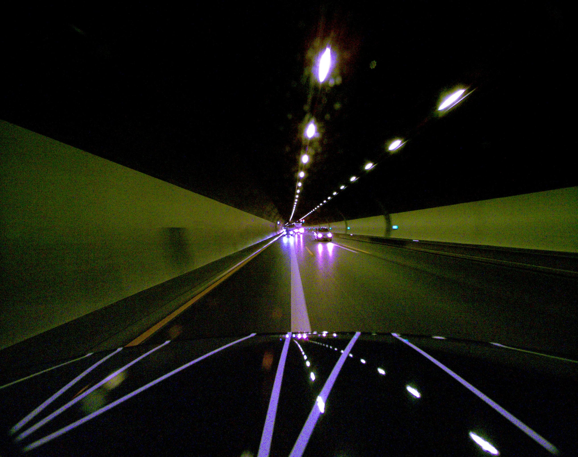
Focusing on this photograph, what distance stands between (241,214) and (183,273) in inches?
368

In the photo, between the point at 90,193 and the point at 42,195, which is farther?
the point at 90,193

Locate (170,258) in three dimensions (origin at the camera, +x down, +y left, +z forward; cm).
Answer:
(88, 381, 649)

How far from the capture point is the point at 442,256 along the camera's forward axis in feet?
32.4

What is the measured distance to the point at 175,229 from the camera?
7014 mm

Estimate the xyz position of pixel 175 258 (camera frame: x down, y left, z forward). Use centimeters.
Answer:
(90, 381, 673)

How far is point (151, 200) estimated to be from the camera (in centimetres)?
575

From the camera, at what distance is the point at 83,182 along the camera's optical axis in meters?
3.85

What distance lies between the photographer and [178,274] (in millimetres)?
6641

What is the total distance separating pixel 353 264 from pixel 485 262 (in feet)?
15.6

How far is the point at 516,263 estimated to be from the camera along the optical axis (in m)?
6.61

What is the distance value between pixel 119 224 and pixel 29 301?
2132mm

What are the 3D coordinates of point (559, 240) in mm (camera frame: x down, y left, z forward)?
(483, -12787, 9647)

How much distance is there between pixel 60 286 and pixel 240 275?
15.1 ft

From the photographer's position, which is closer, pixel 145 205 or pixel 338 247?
pixel 145 205

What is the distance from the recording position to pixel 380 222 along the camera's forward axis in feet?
95.4

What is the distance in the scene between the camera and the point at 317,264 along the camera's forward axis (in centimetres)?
944

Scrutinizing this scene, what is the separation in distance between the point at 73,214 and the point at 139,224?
163 cm

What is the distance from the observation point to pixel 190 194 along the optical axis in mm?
7725

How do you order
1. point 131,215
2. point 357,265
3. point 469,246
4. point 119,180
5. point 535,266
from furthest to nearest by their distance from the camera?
point 469,246, point 357,265, point 535,266, point 131,215, point 119,180

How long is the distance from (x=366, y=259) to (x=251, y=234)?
1231 cm

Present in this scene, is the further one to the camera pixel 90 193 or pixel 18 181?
pixel 90 193

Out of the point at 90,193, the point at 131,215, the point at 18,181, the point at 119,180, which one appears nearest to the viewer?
the point at 18,181
